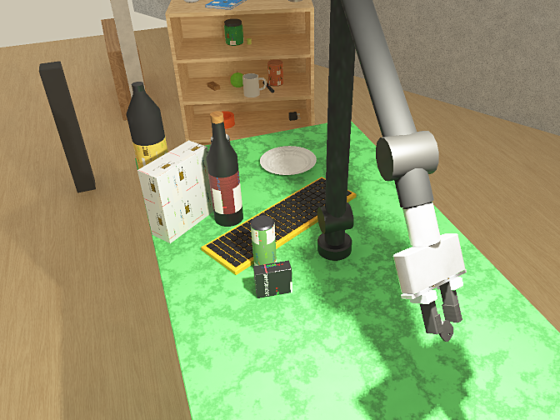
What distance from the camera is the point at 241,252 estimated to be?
127.7cm

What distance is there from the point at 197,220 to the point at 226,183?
15.2cm

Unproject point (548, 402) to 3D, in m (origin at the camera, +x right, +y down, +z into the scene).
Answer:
(0.478, 0.342, 0.936)

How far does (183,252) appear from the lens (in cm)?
131.3

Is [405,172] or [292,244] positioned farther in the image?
[292,244]

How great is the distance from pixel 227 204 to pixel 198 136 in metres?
1.364

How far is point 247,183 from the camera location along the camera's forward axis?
1553mm

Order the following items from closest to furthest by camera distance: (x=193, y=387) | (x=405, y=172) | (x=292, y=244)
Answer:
(x=405, y=172)
(x=193, y=387)
(x=292, y=244)

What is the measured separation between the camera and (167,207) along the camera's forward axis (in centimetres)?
129.2

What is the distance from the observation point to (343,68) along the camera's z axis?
987 mm

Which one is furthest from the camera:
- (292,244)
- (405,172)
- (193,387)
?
(292,244)

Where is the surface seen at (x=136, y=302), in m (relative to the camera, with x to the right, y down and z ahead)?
(-0.616, 0.399, 2.315)

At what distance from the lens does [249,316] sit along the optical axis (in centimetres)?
113.5

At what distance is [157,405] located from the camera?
1.901m

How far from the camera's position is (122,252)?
259.1 centimetres

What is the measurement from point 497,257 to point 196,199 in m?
1.649

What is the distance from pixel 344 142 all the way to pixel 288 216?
356 millimetres

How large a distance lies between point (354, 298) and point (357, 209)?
1.092 feet

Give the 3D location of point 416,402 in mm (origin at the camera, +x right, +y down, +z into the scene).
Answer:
(244, 344, 949)

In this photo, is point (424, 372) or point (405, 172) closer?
point (405, 172)

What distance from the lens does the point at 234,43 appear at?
249.2cm

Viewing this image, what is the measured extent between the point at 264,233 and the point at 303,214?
0.247 meters
